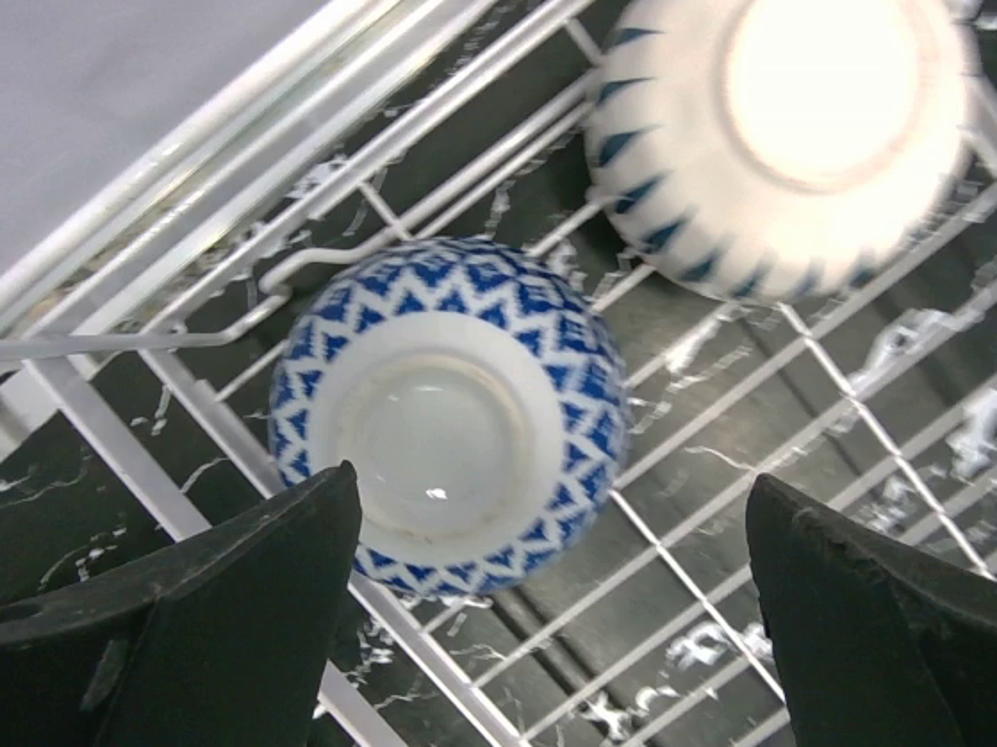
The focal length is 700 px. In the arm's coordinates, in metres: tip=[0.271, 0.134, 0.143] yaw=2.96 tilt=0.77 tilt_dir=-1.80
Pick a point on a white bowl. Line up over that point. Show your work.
White bowl: at (782, 104)
Spot straight below the gripper: (546, 453)
Gap right in the picture ≈ 0.059 m
Gap up in the picture ≈ 0.089 m
Picture right, in the arm's axes = (cos(yaw), sin(yaw)) = (cos(2.96), sin(2.96)) = (-0.984, 0.181)
Picture up, in the arm's axes = (-sin(yaw), cos(yaw)) = (-0.181, -0.984)
Move = gap right · picture right + gap up · picture up = 0.059 · (-0.984, 0.181) + 0.089 · (-0.181, -0.984) = (-0.074, -0.077) m
Goal = tip + move = (0.271, 0.134) + (-0.074, -0.077) = (0.197, 0.057) m
Distance to move = √((-0.074)² + (-0.077)²) = 0.107 m
Lined up before the move (within 0.02 m)? 0.107 ≥ 0.02, so no
